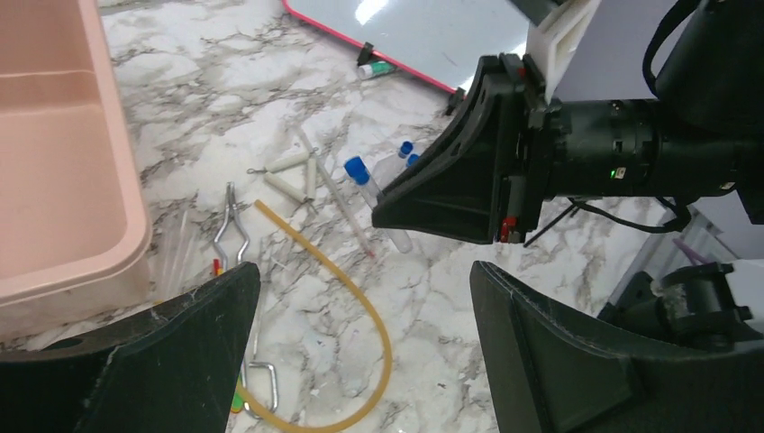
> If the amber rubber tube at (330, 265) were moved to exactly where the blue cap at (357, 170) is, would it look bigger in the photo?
yes
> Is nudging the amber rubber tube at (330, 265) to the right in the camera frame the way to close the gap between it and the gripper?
yes
